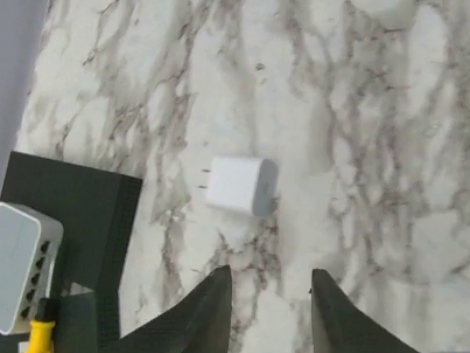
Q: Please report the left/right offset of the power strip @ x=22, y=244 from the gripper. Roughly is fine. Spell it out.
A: Left twenty-two centimetres.
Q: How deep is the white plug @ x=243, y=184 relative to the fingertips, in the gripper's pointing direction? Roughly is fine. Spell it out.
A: Fifteen centimetres.
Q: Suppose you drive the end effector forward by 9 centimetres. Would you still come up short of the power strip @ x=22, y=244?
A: Yes.
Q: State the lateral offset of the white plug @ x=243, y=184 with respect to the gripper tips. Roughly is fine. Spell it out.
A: Left three centimetres.
